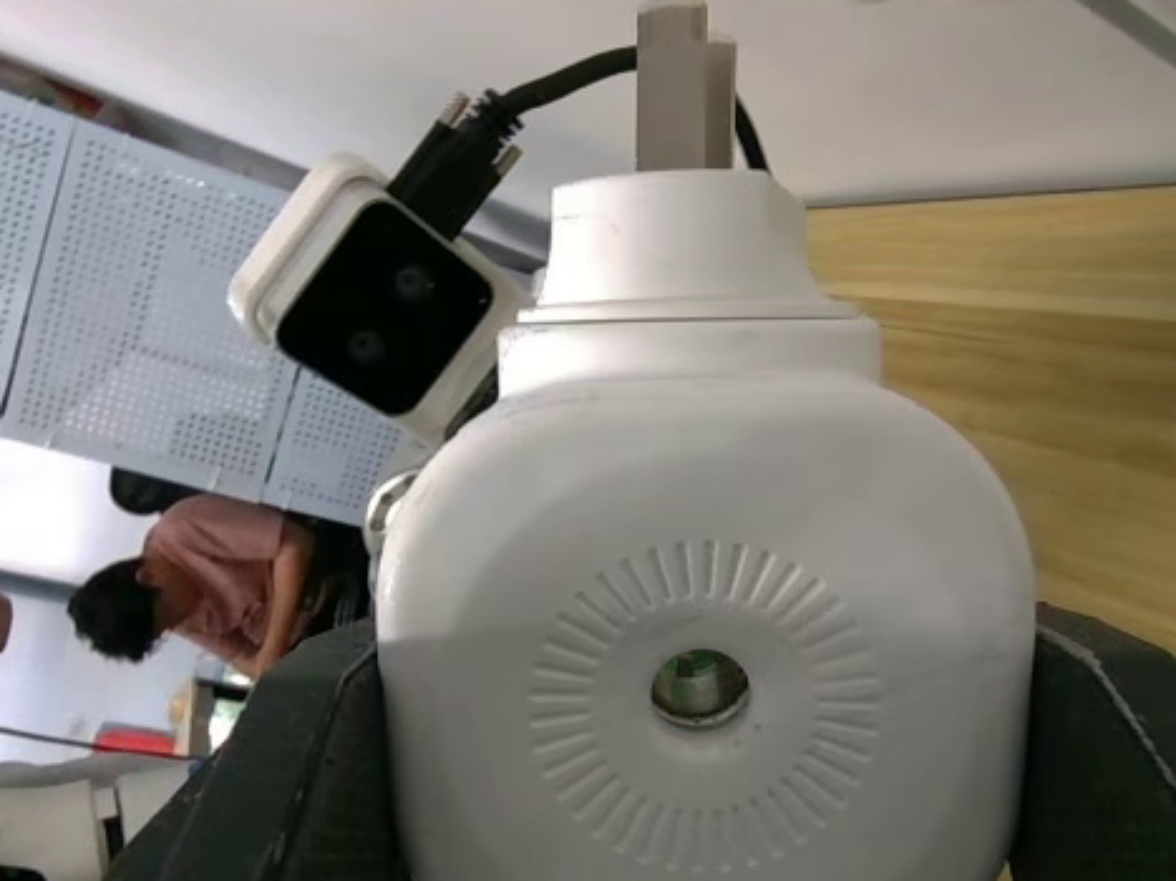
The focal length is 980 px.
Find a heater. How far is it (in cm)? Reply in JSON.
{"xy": [708, 658], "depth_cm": 8.6}
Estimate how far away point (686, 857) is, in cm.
8.6
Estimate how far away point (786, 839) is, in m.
0.085
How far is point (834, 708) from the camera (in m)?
0.082
